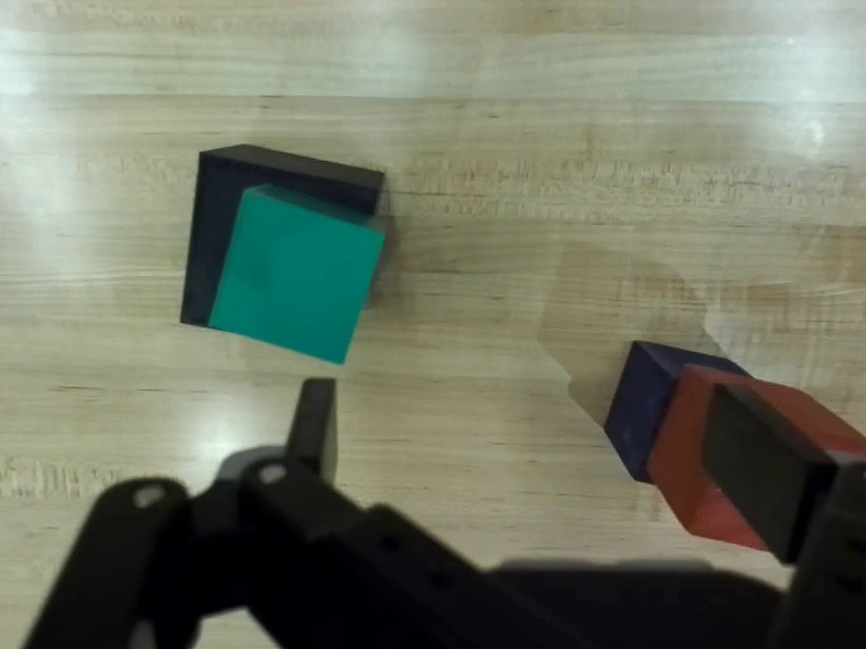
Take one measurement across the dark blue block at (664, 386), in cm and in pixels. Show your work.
Real span ≈ 5.8 cm
Edge pixels: (613, 444), (695, 352)
Apparent span = √((695 − 613)² + (444 − 352)²) = 123 px
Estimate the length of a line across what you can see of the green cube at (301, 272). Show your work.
Real span ≈ 4.4 cm
Edge pixels: (229, 252), (367, 292)
Apparent span = √((367 − 229)² + (292 − 252)²) = 144 px
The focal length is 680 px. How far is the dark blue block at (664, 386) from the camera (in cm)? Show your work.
Depth = focal length × real span ÷ apparent span = 680 × 5.8 ÷ 123 = 32.1 cm
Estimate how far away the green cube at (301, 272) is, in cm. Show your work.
Depth = focal length × real span ÷ apparent span = 680 × 4.4 ÷ 144 = 20.8 cm
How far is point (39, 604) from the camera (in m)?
0.39
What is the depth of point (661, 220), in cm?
31.0
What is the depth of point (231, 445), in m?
0.36
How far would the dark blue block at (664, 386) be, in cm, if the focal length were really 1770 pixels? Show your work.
Depth = focal length × real span ÷ apparent span = 1770 × 5.8 ÷ 123 = 83.5 cm
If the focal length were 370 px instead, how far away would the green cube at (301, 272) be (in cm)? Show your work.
Depth = focal length × real span ÷ apparent span = 370 × 4.4 ÷ 144 = 11.3 cm
